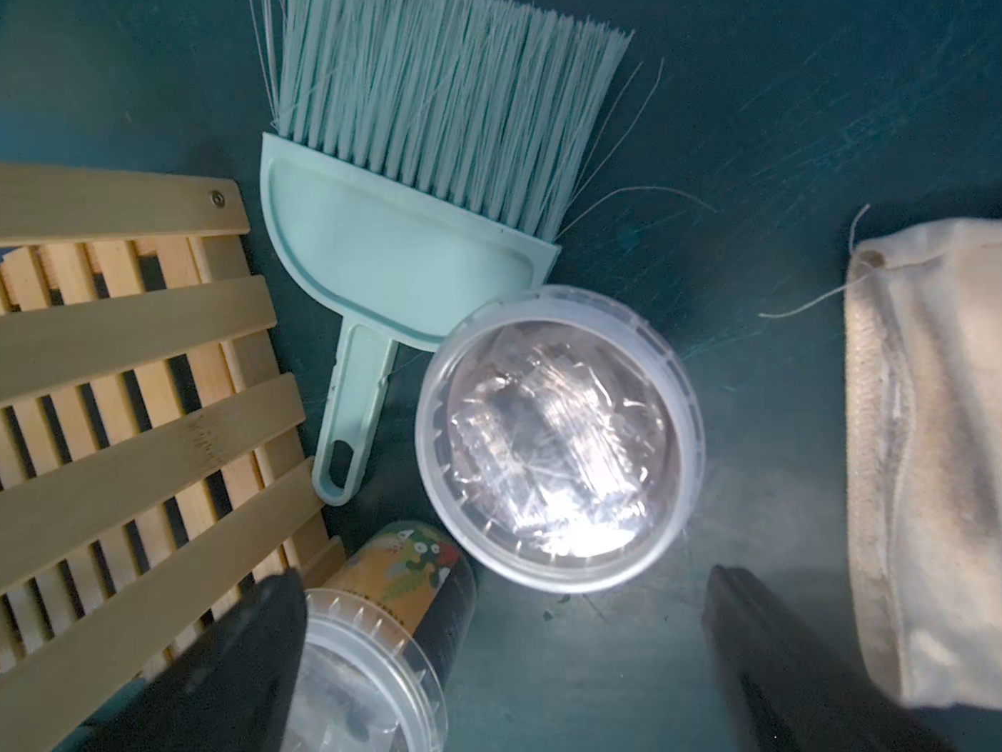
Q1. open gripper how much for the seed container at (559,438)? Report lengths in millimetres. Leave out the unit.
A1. 68

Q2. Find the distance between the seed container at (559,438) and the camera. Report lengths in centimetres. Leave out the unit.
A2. 11.4

